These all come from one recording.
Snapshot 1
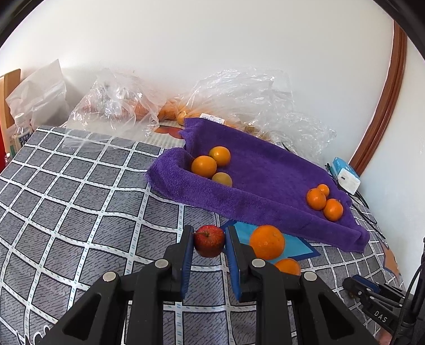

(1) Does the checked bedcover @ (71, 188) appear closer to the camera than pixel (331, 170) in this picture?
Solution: Yes.
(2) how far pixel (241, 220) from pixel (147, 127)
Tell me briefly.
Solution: Around 19.1 cm.
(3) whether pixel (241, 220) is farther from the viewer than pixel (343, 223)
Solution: No.
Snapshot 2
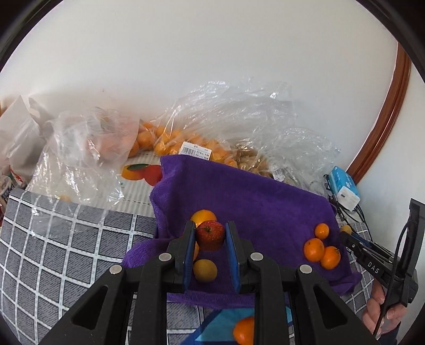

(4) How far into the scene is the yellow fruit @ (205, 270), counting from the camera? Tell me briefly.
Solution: It's 15.4 cm away.
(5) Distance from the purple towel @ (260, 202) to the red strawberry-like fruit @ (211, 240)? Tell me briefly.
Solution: Close to 20.4 cm.
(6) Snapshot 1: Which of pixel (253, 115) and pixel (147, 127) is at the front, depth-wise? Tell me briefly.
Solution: It looks like pixel (147, 127) is nearer.
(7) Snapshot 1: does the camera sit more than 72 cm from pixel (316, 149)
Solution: No.
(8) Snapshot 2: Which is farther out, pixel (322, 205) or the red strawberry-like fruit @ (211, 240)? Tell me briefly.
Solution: The more distant is pixel (322, 205).
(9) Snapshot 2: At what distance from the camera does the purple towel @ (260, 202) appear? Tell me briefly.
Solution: Depth: 28.2 cm.
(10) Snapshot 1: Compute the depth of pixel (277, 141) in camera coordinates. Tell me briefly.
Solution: I'd say 39.1 cm.
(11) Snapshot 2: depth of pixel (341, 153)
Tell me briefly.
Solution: Its depth is about 44.0 cm.
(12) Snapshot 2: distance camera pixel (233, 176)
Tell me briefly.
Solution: Its depth is about 27.2 cm.
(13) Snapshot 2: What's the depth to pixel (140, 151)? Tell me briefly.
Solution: Around 30.2 cm.
